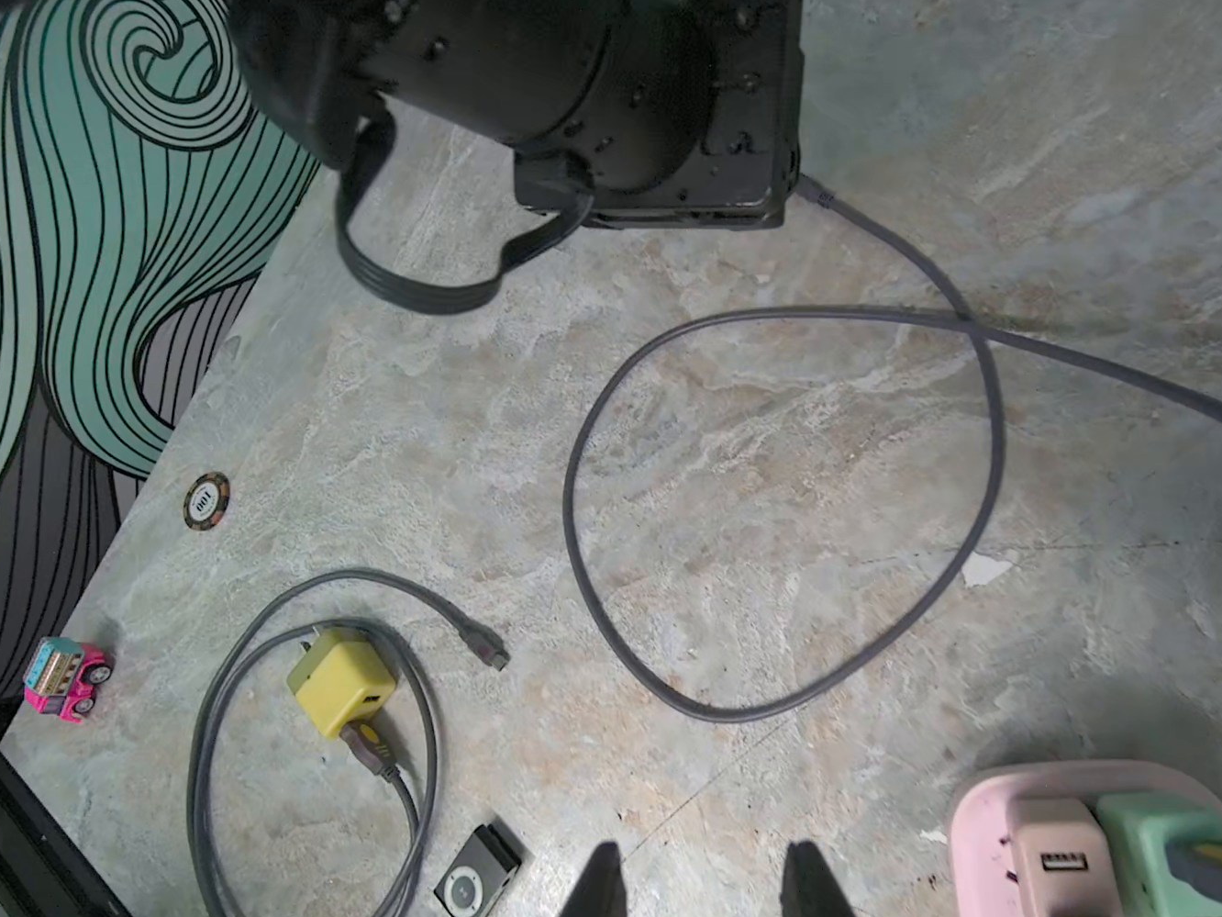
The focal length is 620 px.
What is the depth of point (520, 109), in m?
0.15
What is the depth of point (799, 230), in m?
0.36
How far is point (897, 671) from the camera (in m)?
0.29
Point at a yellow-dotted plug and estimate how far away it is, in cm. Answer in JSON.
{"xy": [338, 679], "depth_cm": 34.3}
